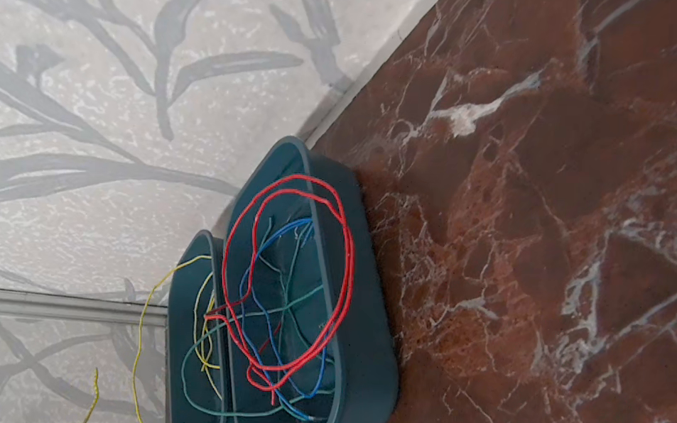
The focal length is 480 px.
In camera coordinates, pixel (435, 11) has a depth of 39.8 centimeters.
In this photo, of pixel (329, 2) and pixel (248, 145), the one closer to the camera is pixel (329, 2).
Relative to the camera, pixel (325, 147) sits at a depth of 49.1 centimeters.
The actual distance between pixel (195, 301) and pixel (322, 114) is close to 28.9 centimeters.
In camera coordinates, pixel (195, 301) has a depth of 62.5 centimeters.
In camera coordinates, pixel (322, 114) has a depth of 53.7 centimeters.
The estimated depth of pixel (143, 250) from the camera is 71.0 centimeters.
Straight-line distance, pixel (143, 250) to pixel (435, 11): 52.7 centimeters.
